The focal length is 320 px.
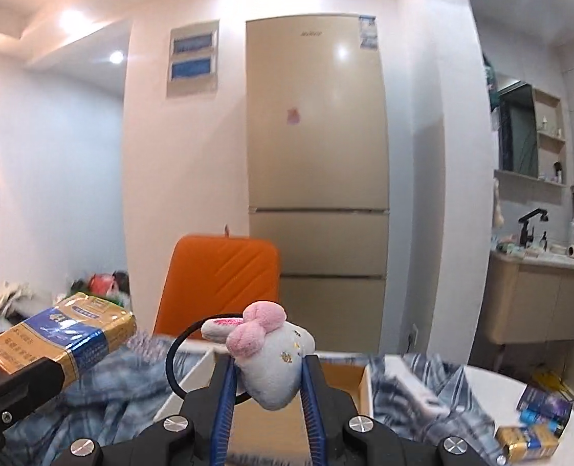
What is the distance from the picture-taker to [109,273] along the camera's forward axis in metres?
3.17

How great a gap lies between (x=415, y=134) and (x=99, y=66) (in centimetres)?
278.6

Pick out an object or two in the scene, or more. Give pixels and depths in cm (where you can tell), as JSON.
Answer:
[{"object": "orange chair", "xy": [224, 286], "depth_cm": 76.8}, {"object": "beige fridge", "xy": [315, 153], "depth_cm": 111.9}, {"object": "small plush toy", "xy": [274, 365], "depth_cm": 10.0}, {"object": "open cardboard box", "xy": [349, 383]}, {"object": "blue checked cloth", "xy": [104, 398], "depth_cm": 31.5}]

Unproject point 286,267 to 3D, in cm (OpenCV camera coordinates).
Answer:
(-0.1, 12.8, 117.4)

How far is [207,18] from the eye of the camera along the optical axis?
1579 mm

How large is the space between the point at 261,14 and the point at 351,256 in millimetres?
1507

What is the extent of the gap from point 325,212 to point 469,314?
0.79 meters

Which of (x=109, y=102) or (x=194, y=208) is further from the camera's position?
(x=109, y=102)

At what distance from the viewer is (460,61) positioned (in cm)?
107.0

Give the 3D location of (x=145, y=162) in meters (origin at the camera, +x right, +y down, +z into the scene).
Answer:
(-0.834, -0.450, 1.727)

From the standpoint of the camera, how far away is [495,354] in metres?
1.54

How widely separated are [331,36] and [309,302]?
1055 mm

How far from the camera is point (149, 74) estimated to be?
1662 millimetres

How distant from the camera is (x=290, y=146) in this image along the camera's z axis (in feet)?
3.69

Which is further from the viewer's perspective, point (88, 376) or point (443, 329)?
point (443, 329)

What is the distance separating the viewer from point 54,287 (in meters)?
2.43

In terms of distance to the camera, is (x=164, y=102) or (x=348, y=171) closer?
(x=348, y=171)

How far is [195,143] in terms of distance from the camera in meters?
1.68
